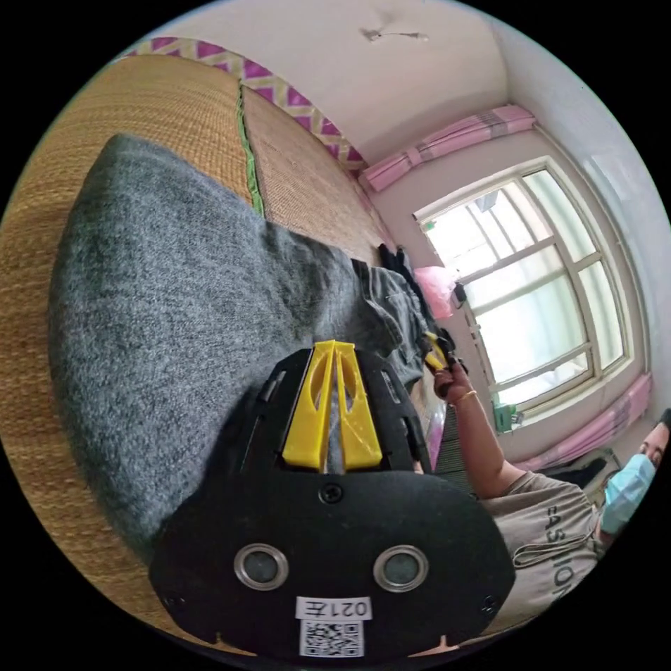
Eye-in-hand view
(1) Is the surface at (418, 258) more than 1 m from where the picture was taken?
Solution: yes
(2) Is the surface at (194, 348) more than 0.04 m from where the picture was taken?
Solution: yes
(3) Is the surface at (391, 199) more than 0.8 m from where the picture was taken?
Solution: yes
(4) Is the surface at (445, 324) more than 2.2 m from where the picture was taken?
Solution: no
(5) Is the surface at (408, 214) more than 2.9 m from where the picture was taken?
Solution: no
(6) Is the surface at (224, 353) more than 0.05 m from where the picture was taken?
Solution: yes
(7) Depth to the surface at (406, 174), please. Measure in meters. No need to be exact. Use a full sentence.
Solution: The estimated depth of the surface at (406, 174) from the camera is 1.4 m.
